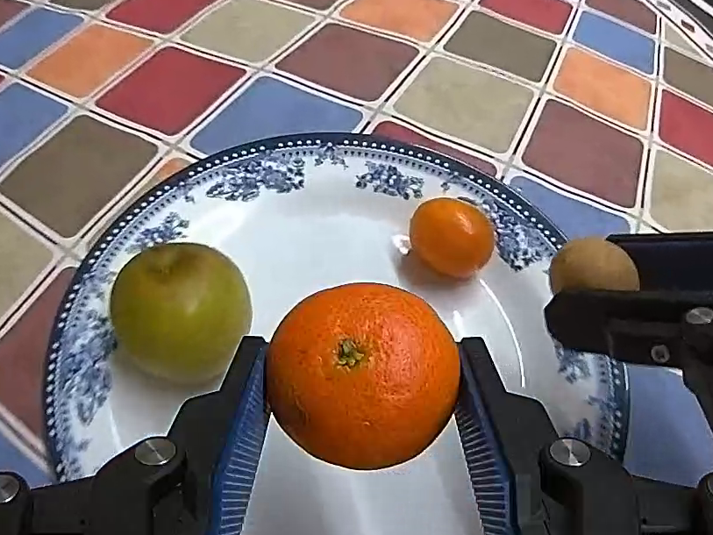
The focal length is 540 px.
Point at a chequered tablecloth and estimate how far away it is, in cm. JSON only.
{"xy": [351, 56], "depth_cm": 32.0}
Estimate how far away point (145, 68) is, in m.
0.302
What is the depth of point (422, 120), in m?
0.286
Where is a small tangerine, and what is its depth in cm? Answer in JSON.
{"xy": [452, 238], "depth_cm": 20.6}
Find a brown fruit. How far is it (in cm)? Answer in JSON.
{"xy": [592, 265], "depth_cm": 13.8}
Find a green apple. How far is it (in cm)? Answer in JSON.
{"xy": [179, 309], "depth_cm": 16.0}
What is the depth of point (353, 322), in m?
0.101
